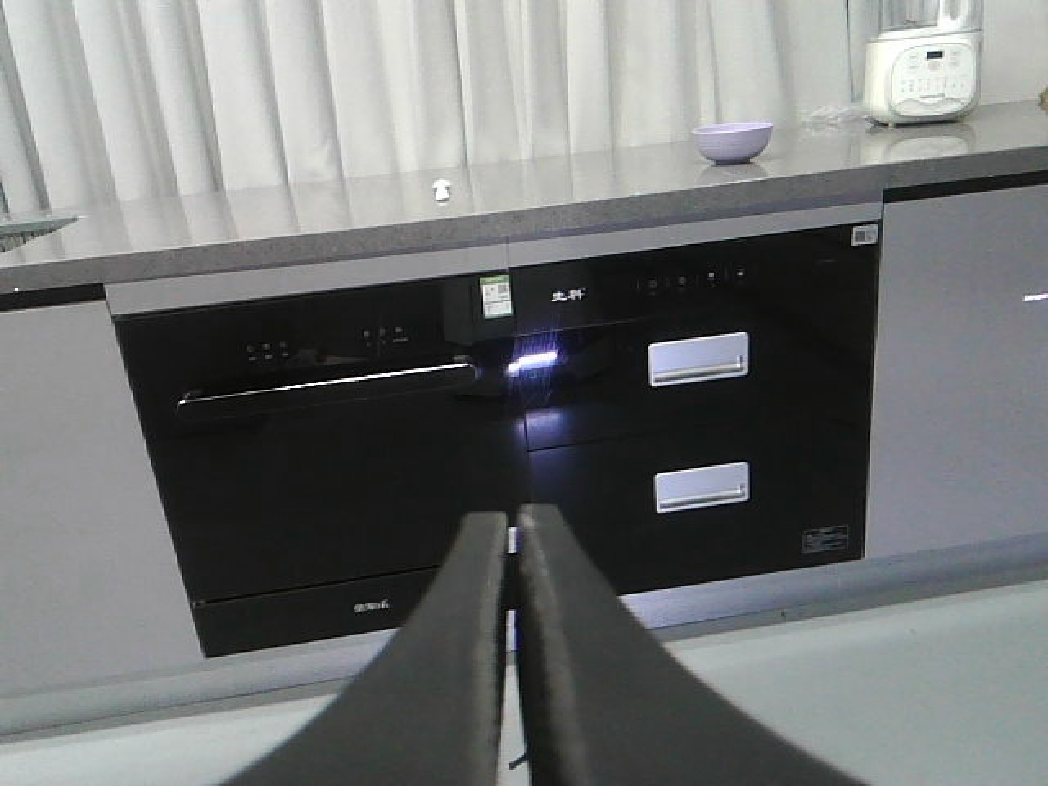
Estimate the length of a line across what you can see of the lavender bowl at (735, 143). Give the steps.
True span ≈ 11.5 cm
Edge pixels: (697, 146), (769, 141)
Span in the image = √((769 - 697)² + (146 - 141)²) = 72 px
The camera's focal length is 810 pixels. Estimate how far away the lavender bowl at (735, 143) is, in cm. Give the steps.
Depth = focal length × true span / span in the image = 810 × 11.5 / 72 = 129.4 cm
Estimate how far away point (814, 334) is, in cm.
132.8
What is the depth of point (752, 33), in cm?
175.5
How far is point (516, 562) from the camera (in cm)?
10.4
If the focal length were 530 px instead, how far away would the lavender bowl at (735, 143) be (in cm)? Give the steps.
Depth = focal length × true span / span in the image = 530 × 11.5 / 72 = 84.7 cm
